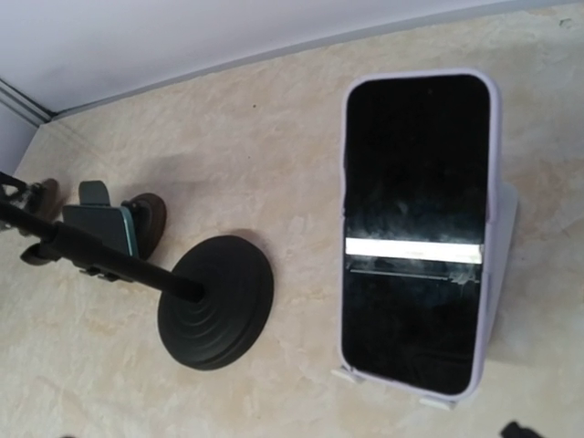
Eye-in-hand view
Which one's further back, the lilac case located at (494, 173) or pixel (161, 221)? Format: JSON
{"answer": "pixel (161, 221)"}
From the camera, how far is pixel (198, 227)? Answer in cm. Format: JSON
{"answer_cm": 43.5}
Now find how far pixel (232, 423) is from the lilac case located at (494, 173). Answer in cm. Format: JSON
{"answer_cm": 24.6}
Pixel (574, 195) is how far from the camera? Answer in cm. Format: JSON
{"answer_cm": 25.7}
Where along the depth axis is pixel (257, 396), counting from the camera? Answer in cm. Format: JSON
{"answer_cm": 31.5}
